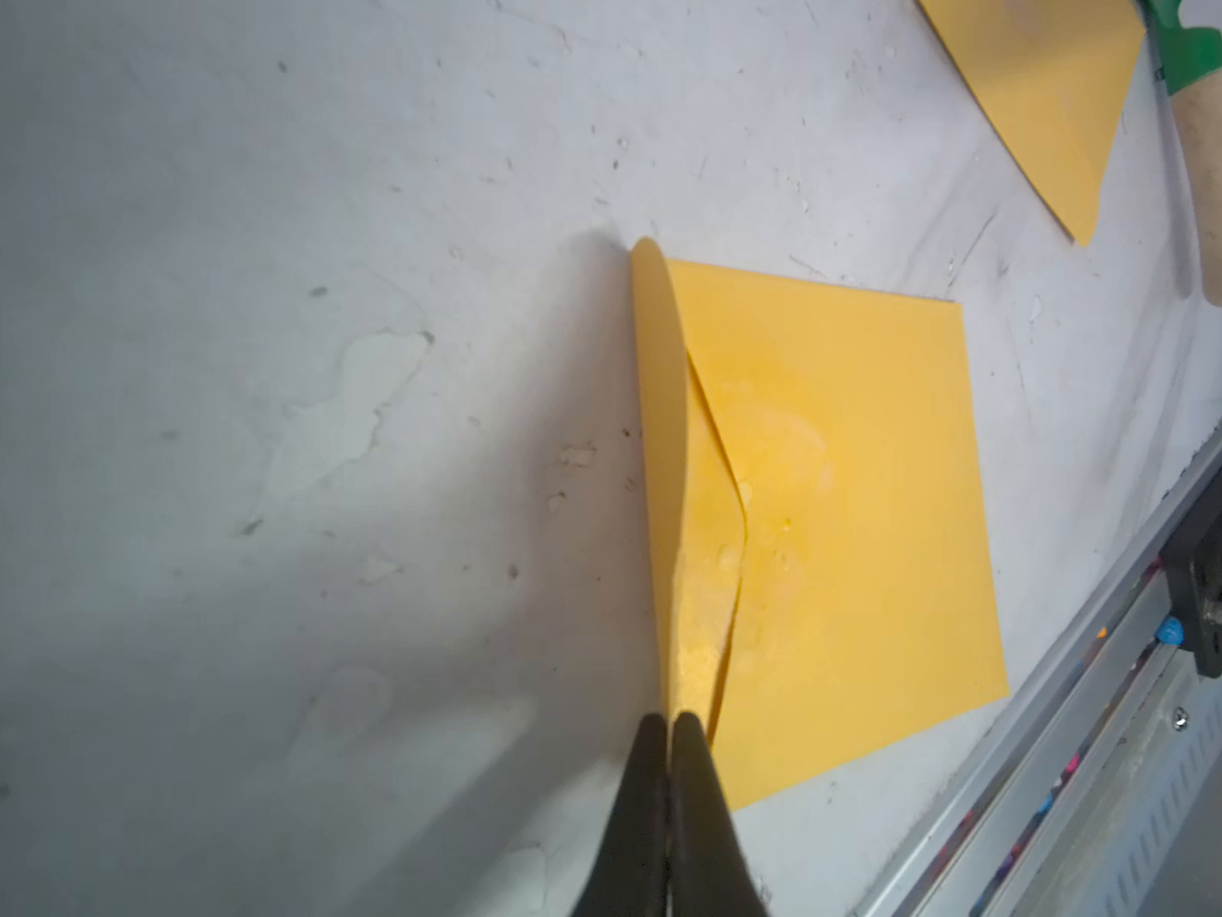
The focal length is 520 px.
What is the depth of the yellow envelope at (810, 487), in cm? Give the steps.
Real size ≈ 11.6 cm
Endpoints: (785, 279), (845, 762)
Apparent size = √((845 − 785)² + (762 − 279)²) = 487 px
Depth = focal length × real size ÷ apparent size = 520 × 11.6 ÷ 487 = 12.4 cm
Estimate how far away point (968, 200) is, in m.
0.164
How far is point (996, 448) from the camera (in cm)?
17.3
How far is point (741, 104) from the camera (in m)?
0.123
